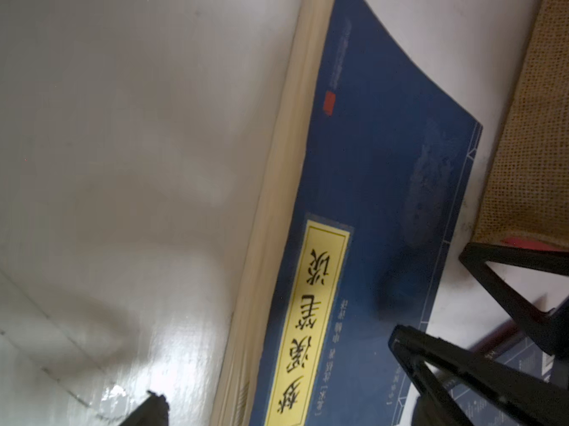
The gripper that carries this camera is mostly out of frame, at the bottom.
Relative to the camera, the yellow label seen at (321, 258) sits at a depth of 5 inches.
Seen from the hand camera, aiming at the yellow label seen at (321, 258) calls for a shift up.
